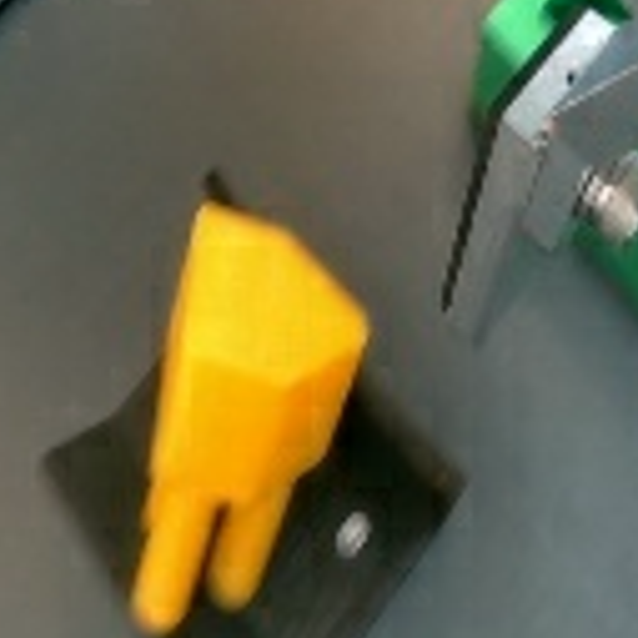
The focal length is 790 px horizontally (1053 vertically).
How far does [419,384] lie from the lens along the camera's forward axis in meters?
0.33

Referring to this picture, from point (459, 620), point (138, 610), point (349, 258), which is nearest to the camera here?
point (138, 610)

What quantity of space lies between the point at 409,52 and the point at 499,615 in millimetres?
189

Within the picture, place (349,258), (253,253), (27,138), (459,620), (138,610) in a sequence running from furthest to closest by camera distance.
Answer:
(27,138)
(349,258)
(459,620)
(138,610)
(253,253)

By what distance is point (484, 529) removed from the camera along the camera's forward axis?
0.32m

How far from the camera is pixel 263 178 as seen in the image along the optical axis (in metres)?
0.36

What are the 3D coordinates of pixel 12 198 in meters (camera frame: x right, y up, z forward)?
(-0.147, 0.043, 0.363)

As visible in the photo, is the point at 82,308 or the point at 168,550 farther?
the point at 82,308

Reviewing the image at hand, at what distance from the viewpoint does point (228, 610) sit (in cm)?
30.5

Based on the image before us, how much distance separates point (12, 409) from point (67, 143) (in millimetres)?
99

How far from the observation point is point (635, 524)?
1.039 feet

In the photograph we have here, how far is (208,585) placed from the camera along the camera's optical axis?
306 millimetres

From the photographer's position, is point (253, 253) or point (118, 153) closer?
point (253, 253)

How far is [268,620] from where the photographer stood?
310mm

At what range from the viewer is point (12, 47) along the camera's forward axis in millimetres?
381

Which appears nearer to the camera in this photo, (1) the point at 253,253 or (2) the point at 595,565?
(1) the point at 253,253

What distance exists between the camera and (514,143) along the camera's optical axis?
114 millimetres

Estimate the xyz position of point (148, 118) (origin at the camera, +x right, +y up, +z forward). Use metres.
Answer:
(-0.082, 0.073, 0.368)

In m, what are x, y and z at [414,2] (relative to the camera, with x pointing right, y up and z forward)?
(0.045, 0.114, 0.373)

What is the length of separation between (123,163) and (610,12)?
223mm

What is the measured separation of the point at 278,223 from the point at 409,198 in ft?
0.19

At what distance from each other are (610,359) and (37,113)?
0.901 ft

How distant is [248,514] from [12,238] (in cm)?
16.5
